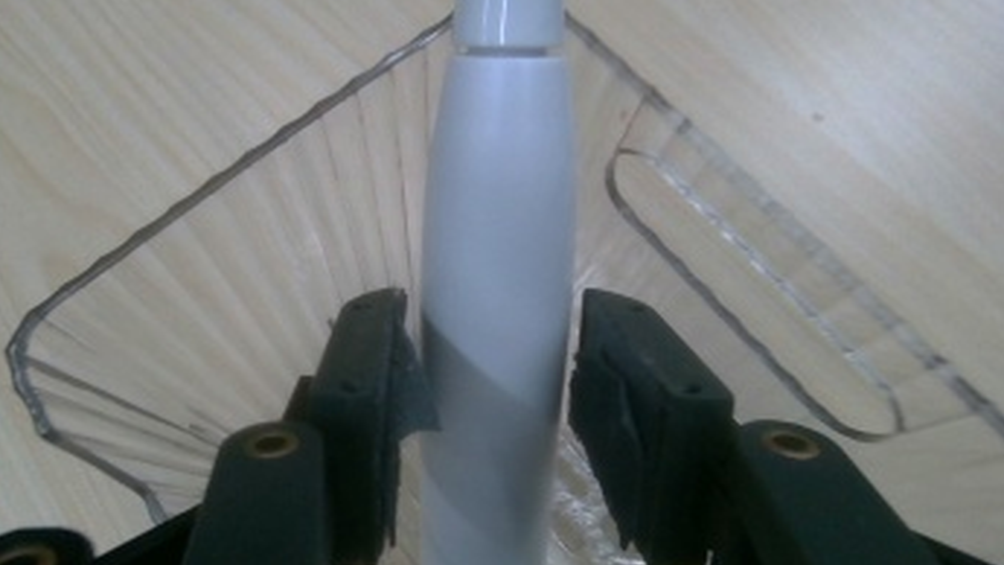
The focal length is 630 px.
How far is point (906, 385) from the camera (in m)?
0.187
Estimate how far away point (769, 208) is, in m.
0.205
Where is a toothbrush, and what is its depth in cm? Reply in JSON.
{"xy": [499, 193], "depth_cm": 8.0}
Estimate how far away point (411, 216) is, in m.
0.202
